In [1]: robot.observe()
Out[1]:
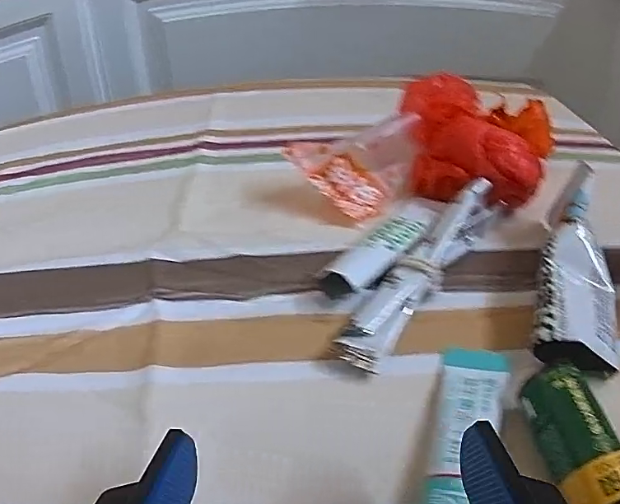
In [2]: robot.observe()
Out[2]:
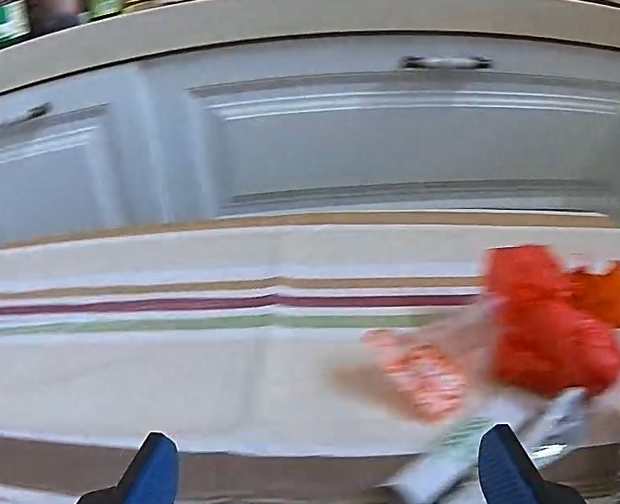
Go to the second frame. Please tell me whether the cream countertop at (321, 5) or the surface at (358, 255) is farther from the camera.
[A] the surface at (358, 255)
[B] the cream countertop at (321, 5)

B

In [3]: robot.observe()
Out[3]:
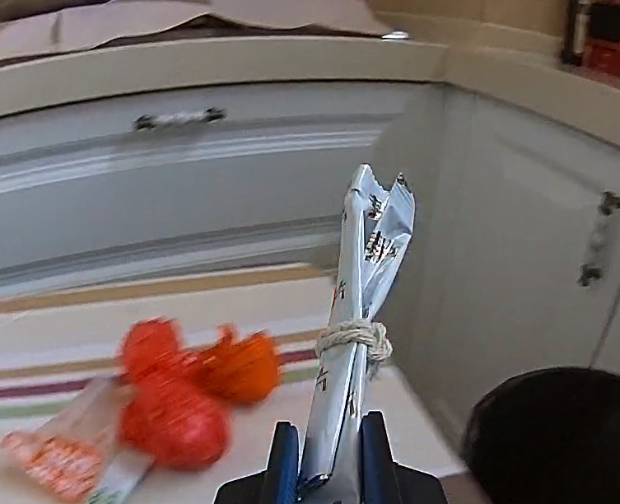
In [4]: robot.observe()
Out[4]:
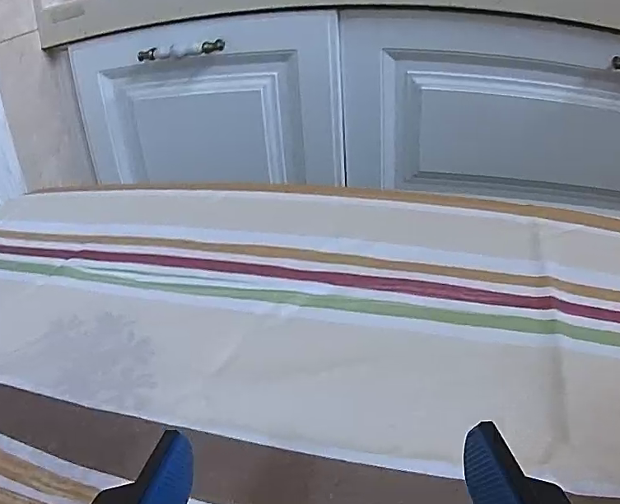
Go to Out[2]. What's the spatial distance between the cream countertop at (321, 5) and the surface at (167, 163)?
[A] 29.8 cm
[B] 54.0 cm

A

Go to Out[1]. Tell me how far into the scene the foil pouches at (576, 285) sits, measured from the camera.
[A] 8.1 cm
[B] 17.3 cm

B

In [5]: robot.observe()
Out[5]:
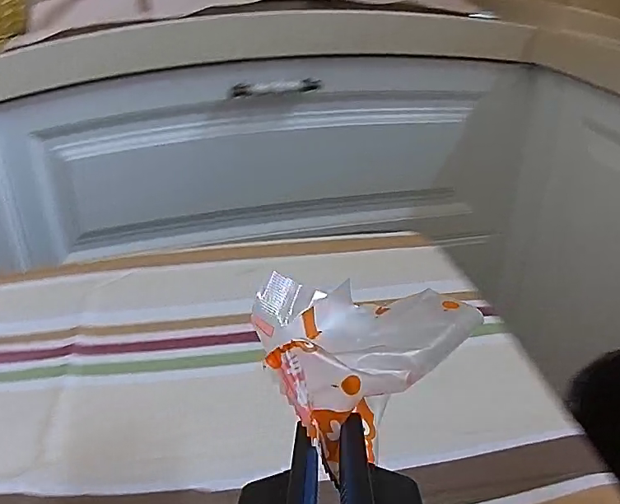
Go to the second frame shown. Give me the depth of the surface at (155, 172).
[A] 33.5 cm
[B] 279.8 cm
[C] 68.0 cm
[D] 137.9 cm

C

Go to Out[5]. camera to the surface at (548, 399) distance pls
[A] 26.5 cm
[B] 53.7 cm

A

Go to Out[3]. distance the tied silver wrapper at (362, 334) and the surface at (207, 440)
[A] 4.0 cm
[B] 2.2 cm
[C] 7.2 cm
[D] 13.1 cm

D

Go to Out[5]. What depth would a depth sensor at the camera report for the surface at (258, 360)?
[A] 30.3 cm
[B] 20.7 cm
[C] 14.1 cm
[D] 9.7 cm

A

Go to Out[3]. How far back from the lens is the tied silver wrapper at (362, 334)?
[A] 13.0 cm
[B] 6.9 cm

A

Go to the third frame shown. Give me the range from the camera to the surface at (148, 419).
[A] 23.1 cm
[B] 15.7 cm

A

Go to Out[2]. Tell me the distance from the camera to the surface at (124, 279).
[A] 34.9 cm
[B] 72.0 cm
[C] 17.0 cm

A

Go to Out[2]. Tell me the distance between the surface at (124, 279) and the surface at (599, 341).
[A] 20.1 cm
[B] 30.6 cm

B

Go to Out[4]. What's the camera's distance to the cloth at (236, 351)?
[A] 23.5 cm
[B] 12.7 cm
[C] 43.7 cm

A

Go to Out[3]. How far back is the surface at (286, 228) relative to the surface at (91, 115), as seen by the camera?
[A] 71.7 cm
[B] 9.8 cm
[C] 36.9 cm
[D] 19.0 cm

D

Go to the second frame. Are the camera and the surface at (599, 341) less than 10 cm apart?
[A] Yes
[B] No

B

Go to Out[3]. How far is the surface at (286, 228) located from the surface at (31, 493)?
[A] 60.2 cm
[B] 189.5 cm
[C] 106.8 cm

A

